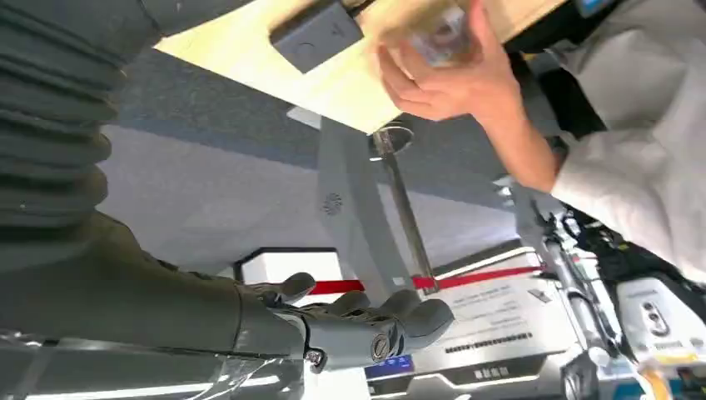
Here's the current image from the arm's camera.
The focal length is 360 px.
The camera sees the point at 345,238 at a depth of 135 cm.
